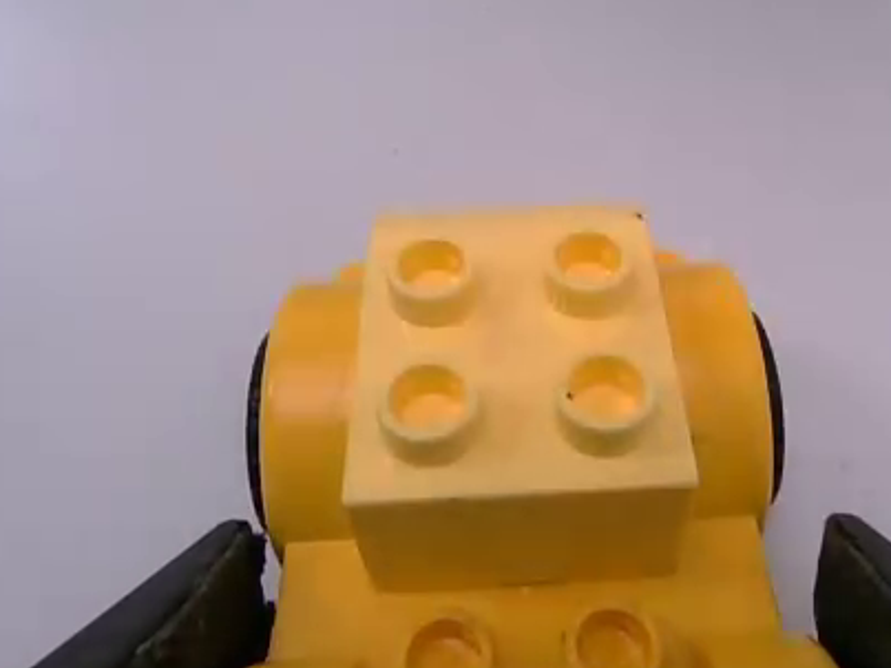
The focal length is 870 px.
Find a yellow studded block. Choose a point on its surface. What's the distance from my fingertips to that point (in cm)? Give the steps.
Where the fingertips would meet: at (544, 569), depth ≈ 9.5 cm
Yellow studded block: at (522, 445), depth ≈ 7.7 cm
Ahead = object depth − fingertip depth = 7.7 − 9.5 = -1.8 cm
Right of the fingertips ≈ -0.2 cm
Down from the fingertips ≈ -1.8 cm
Straight-line distance = √(ahead² + right² + down²) = √((-1.8)² + (-0.2)² + (-1.8)²) = 2.6 cm
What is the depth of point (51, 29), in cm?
18.5
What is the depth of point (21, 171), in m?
0.158
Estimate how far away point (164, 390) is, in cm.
12.9
